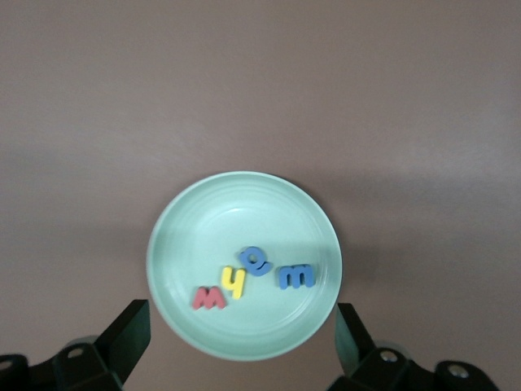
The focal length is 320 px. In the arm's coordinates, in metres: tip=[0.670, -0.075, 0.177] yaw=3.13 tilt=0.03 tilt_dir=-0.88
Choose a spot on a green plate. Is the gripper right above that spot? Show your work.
Green plate: pixel (230, 212)
Going straight down, the gripper lands at: (256, 245)
Gap right in the image ≈ -0.027 m
Gap up in the image ≈ 0.037 m
Image right, in the arm's axes = (cos(yaw), sin(yaw)) = (cos(3.13), sin(3.13)) = (-1.000, 0.012)
Image up, in the arm's axes = (-sin(yaw), cos(yaw)) = (-0.012, -1.000)
Move = gap right × image right + gap up × image up = -0.027 × (-1.000, 0.012) + 0.037 × (-0.012, -1.000) = (0.027, -0.037) m
Goal = tip + move = (0.670, -0.075) + (0.027, -0.037) = (0.697, -0.112) m
Length of the move = √(0.027² + (-0.037)²) = 0.046 m
Lined up (within 0.02 m)? 0.046 ≥ 0.02, so no
